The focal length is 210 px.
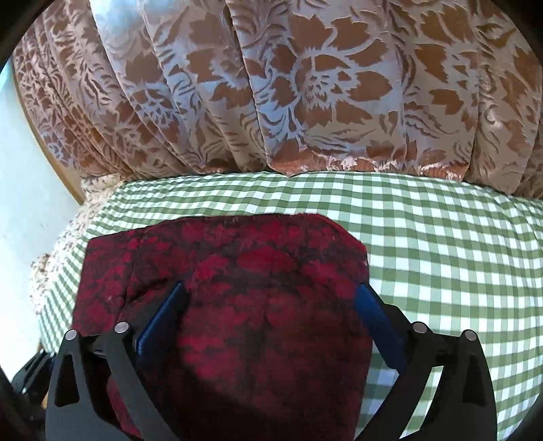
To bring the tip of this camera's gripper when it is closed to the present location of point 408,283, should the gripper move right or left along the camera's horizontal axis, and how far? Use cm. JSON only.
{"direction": "right", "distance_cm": 13.5}

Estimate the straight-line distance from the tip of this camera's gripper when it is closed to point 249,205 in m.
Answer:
0.192

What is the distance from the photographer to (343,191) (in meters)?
0.277

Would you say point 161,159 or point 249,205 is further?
point 161,159

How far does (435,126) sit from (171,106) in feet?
1.418

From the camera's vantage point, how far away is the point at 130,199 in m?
0.451

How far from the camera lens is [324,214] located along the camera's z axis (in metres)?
0.259

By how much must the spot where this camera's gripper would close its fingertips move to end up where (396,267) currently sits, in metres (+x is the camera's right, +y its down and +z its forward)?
(0.127, 0.006, 0.058)

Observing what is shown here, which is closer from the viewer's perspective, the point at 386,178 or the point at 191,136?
the point at 386,178

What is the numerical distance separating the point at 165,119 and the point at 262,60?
20.3cm

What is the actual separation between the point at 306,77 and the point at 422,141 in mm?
212

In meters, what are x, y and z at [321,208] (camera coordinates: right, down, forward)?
(0.064, -0.024, 0.266)

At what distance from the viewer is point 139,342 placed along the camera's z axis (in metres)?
0.060

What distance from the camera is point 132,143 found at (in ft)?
1.240

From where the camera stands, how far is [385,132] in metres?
0.260

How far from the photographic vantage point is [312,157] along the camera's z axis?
0.350m

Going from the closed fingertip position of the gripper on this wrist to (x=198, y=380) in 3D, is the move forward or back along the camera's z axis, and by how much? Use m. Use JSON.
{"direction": "back", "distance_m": 0.049}

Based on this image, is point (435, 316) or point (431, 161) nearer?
point (435, 316)

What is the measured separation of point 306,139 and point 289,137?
3.1cm

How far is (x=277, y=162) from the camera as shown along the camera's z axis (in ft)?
1.146

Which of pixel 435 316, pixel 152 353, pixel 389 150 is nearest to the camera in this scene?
pixel 152 353

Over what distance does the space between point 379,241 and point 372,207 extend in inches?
2.12

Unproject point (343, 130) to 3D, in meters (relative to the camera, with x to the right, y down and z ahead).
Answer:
(0.111, -0.151, 0.290)

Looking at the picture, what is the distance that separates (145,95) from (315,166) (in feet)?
1.054

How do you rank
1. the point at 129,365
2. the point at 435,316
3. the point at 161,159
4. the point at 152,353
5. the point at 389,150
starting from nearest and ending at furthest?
1. the point at 129,365
2. the point at 152,353
3. the point at 435,316
4. the point at 389,150
5. the point at 161,159

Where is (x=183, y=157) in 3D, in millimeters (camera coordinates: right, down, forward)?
(-183, -141, 388)

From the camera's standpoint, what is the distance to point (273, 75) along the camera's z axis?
23.3 centimetres
